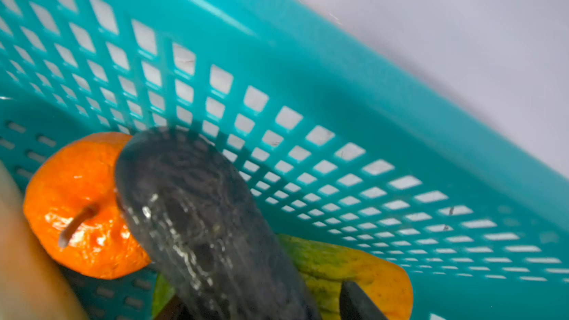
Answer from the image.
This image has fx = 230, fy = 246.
Turned upside down by a half turn, would the image show the basket @ (x=78, y=51) in its right half? Answer: yes
To find the basket @ (x=78, y=51) in a copy of this photo rotated 180 degrees, should you look on the left or right? Answer: right
